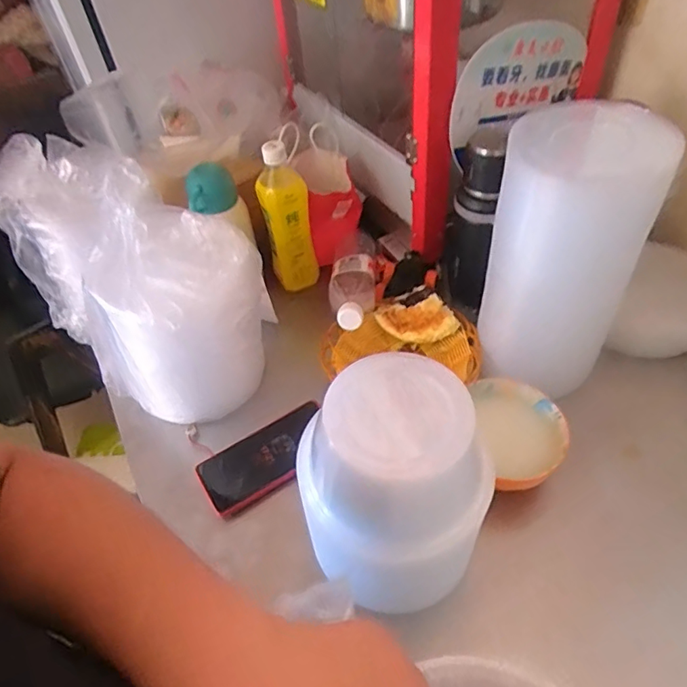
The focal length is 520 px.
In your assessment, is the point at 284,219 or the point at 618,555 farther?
the point at 284,219

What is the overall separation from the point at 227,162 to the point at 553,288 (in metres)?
0.565

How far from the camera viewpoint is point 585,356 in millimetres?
629

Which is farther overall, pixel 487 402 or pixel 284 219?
pixel 284 219

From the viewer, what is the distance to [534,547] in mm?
608

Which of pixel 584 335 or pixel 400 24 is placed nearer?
pixel 584 335

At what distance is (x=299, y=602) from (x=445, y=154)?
1.959 ft

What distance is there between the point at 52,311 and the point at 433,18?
628 millimetres

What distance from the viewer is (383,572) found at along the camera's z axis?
1.303 ft

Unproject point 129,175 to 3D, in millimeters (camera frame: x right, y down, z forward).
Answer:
(-218, -171, 528)

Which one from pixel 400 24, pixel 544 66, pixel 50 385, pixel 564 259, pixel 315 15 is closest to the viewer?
pixel 564 259

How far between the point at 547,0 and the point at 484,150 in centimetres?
32.5

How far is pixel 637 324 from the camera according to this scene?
67.0 cm

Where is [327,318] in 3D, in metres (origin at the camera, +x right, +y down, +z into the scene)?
(-0.023, -0.036, 0.746)

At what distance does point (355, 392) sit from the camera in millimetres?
405

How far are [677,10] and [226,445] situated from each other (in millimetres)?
801

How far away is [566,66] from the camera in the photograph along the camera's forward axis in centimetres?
70.4

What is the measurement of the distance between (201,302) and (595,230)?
411 mm

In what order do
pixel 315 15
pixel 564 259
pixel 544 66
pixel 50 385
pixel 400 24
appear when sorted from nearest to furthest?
pixel 564 259 → pixel 544 66 → pixel 400 24 → pixel 315 15 → pixel 50 385

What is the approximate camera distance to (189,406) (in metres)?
0.641

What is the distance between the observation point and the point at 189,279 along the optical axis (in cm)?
54.7

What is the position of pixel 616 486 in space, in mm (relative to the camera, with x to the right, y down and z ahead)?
(314, 165, 596)

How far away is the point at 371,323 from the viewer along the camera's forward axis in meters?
0.721
